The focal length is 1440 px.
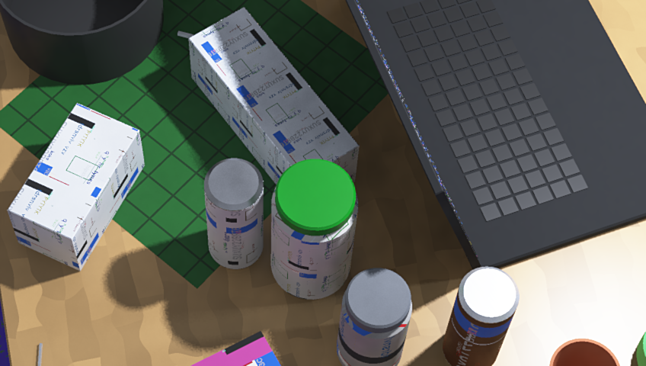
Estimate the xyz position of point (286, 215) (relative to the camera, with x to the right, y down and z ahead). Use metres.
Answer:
(-0.032, 0.028, 1.250)

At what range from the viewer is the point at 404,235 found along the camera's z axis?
55.65 inches

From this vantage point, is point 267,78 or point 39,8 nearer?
point 267,78

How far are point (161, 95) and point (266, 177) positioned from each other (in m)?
0.14

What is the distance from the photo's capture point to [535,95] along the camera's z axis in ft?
4.85

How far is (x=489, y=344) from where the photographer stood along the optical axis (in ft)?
4.20

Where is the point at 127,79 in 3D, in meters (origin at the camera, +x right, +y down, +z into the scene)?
(-0.202, -0.107, 1.485)

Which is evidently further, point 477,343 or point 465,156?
point 465,156

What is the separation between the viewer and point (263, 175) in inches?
56.64

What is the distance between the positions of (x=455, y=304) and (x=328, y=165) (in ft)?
0.55

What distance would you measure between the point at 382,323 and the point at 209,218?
0.20m

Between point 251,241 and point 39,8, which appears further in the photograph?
point 39,8

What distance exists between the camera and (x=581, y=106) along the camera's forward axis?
1.48 metres

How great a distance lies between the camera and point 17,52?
1.49 meters

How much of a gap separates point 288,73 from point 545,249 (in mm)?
304

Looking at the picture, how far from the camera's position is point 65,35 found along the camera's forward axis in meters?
1.40

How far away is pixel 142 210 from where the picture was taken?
55.73 inches

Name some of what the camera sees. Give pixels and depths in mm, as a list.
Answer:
- box (267, 97): 1394 mm
- laptop (513, 118): 1467 mm
